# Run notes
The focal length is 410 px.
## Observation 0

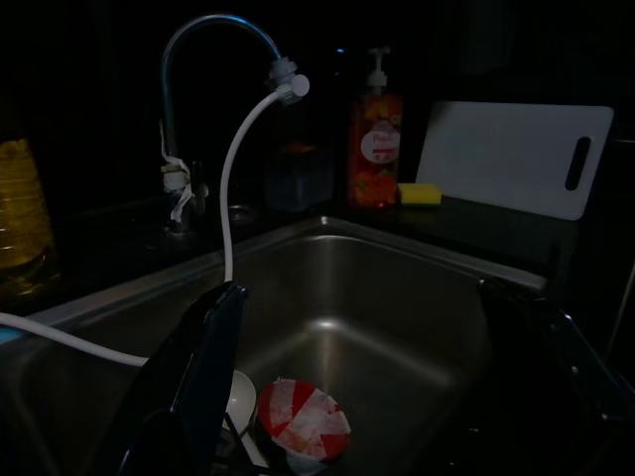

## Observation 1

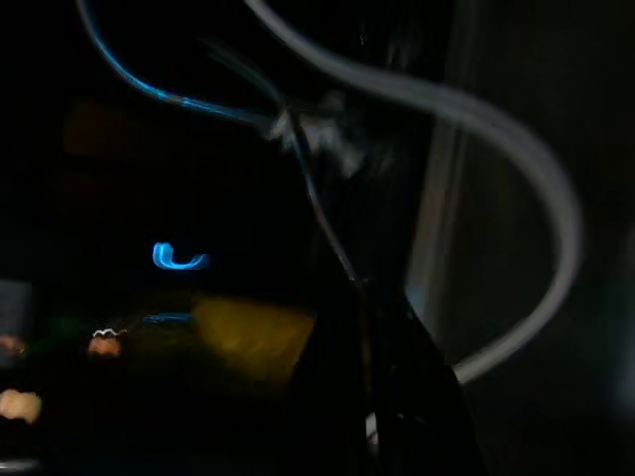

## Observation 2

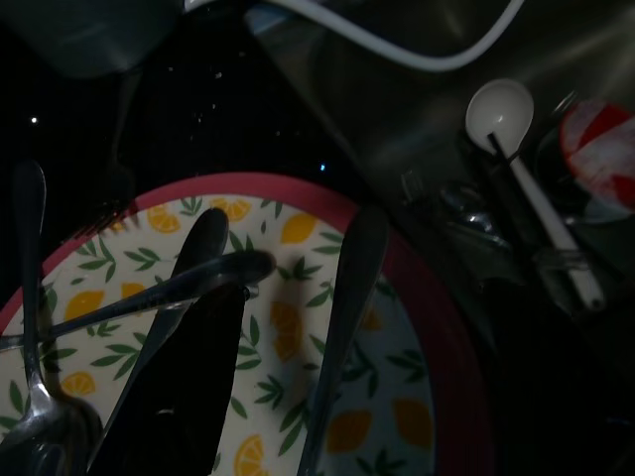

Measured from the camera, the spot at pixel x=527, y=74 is 0.477m away.
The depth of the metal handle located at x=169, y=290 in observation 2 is 0.184m.
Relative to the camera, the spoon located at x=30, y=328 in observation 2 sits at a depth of 0.187m.
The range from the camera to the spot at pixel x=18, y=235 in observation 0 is 0.442m.
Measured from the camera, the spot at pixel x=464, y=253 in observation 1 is 0.353m away.
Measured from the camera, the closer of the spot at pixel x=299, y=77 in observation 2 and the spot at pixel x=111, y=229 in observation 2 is the spot at pixel x=111, y=229 in observation 2.
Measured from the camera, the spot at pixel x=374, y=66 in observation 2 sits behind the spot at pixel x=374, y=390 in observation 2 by 0.192m.
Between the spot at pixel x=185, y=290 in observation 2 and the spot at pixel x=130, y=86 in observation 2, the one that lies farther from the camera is the spot at pixel x=130, y=86 in observation 2.
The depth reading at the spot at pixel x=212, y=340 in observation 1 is 0.382m.
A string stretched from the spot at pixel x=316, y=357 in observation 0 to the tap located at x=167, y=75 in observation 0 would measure 0.496m.
